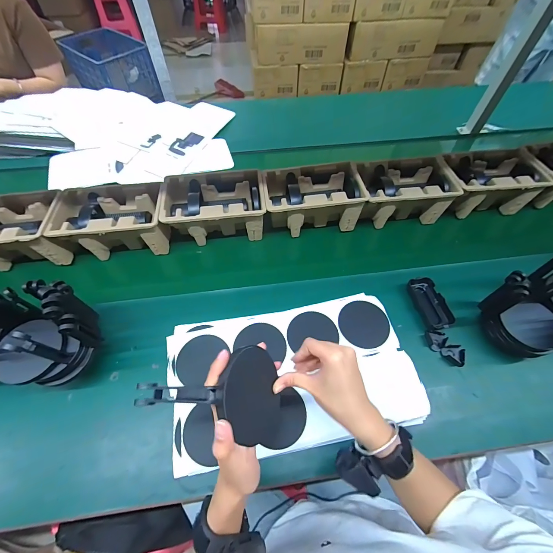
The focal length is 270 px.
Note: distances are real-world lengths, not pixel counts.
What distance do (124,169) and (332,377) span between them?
0.804m

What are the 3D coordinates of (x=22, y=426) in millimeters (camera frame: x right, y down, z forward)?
(-426, 252, 451)

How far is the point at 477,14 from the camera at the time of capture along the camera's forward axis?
1.664 metres

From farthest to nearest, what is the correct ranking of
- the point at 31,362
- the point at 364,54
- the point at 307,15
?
the point at 364,54 → the point at 307,15 → the point at 31,362

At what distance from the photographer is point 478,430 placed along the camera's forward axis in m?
0.435

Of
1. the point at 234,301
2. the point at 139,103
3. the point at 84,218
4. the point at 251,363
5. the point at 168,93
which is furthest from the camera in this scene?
the point at 168,93

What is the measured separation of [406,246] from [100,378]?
30.13 inches

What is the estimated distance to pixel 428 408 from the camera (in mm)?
448

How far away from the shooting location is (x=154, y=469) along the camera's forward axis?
1.360ft

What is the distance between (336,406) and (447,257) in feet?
2.113

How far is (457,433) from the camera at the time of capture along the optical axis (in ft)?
1.421

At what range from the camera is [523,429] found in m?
0.439

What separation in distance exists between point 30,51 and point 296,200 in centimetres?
126.8

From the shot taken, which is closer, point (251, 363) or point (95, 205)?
point (251, 363)

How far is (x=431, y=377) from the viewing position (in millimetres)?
479

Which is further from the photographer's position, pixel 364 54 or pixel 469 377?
pixel 364 54

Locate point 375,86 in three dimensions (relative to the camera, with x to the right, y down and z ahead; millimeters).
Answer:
(619, -1196, 1691)

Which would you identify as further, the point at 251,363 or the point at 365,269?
the point at 365,269

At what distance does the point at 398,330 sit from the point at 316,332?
0.161 metres

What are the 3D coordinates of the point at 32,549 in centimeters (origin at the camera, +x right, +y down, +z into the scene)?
(-75.3, 84.2, 83.1)

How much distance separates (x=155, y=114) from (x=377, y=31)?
1353mm

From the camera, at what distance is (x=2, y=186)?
1.075m

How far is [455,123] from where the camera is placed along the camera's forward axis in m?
0.939
